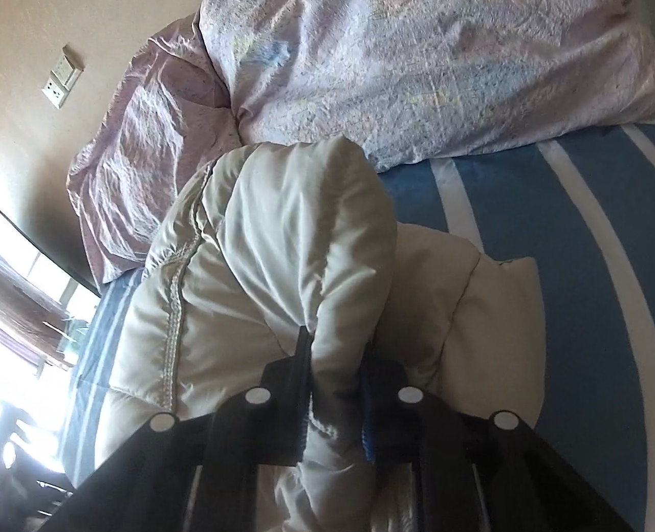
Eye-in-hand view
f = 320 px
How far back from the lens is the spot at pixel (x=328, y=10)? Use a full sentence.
From where the picture was taken, the spot at pixel (x=328, y=10) is about 24.2 centimeters away.
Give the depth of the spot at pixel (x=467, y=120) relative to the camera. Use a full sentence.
The estimated depth of the spot at pixel (x=467, y=120) from the camera is 26.3 centimeters.
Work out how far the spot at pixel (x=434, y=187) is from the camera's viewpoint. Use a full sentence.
Seen from the camera, the spot at pixel (x=434, y=187) lies at a depth of 31.2 centimeters.
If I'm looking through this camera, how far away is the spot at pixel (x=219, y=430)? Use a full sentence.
From where the picture was taken, the spot at pixel (x=219, y=430) is about 6.6 centimeters away.
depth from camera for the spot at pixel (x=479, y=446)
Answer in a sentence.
The camera's distance to the spot at pixel (x=479, y=446) comes out to 6.3 centimeters.
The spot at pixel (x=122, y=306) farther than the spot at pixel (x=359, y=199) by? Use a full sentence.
The spot at pixel (x=122, y=306) is farther from the camera than the spot at pixel (x=359, y=199) by 44.3 centimeters.
